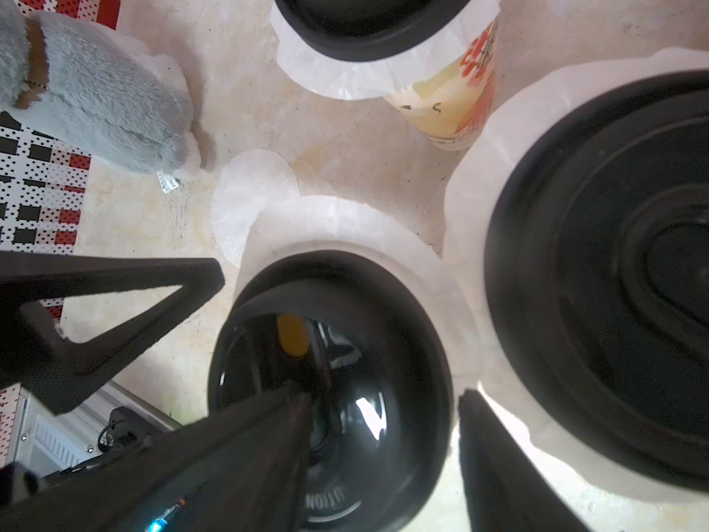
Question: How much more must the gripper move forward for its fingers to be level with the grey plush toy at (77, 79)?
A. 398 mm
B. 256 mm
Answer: B.

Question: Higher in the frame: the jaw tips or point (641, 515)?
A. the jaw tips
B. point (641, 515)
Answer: A.

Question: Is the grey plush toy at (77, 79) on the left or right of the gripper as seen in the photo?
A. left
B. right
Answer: A.

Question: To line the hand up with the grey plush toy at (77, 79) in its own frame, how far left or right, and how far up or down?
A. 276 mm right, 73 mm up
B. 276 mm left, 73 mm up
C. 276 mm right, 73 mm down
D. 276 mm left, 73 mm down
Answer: B.

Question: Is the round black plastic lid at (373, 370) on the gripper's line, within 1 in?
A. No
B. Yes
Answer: B.

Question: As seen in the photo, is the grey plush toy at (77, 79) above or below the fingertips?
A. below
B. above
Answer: B.

